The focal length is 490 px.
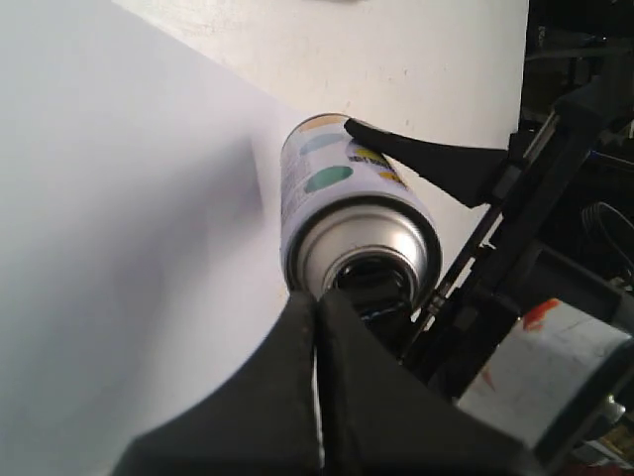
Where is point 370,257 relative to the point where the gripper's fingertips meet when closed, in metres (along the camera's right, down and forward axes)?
(0.015, -0.019, 0.029)

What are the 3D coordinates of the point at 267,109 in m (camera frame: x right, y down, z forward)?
(-0.029, -0.065, 0.299)

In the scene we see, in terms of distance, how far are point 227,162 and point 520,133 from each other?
1.966 feet

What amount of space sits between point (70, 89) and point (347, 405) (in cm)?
18.8

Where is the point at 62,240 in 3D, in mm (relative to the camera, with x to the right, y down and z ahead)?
(-107, 10, 209)

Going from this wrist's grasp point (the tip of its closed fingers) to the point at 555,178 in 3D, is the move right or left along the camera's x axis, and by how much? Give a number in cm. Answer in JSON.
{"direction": "right", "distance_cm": 8.0}

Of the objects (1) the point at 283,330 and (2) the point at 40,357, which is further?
(2) the point at 40,357

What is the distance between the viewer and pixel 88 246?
0.717ft

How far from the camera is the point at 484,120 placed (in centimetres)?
63.3

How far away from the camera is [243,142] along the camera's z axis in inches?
11.26

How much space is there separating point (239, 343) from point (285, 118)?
146 mm

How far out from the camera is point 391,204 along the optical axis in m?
0.15

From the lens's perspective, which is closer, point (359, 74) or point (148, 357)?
point (148, 357)

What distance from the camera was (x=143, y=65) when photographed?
22.7 cm

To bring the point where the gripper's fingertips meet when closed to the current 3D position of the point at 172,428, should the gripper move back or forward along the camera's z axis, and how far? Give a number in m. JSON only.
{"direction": "back", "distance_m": 0.059}

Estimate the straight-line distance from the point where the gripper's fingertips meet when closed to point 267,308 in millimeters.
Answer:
213

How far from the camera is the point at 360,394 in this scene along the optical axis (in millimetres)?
72

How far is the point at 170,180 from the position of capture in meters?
0.25

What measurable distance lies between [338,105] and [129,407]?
23.7 cm

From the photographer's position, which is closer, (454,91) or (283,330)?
(283,330)

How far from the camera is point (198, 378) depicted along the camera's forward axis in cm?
28.5

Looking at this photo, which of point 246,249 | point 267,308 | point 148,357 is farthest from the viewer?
point 267,308

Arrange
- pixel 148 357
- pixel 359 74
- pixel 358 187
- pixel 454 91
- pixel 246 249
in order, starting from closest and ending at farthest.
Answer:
pixel 358 187, pixel 148 357, pixel 246 249, pixel 359 74, pixel 454 91

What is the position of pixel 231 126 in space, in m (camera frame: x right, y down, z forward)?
(-0.047, -0.051, 0.276)

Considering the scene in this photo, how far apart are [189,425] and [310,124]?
18.4cm

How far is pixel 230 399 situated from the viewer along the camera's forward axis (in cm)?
7.0

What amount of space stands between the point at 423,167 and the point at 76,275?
0.16 m
